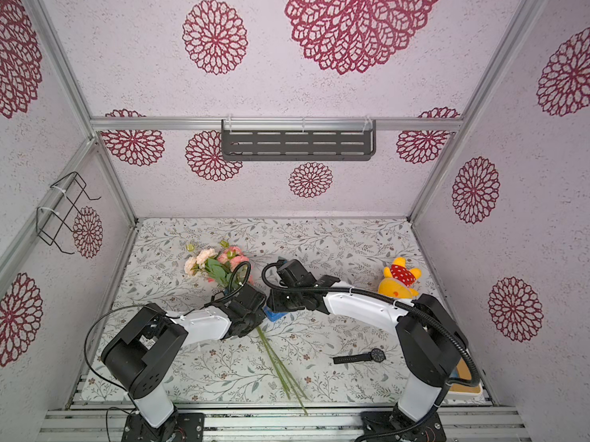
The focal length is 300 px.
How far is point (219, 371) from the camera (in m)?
0.85
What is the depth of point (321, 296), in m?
0.64
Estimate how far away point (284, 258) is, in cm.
111.2
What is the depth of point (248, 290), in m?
0.75
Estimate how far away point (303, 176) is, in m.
1.14
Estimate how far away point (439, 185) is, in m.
1.11
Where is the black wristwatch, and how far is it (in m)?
(378, 355), 0.873 m
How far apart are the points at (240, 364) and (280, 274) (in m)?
0.32
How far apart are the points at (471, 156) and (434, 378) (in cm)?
78.9
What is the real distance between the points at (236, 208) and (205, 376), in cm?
66.8
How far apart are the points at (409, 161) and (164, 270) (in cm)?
97.8
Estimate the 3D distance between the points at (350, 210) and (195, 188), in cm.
65.6
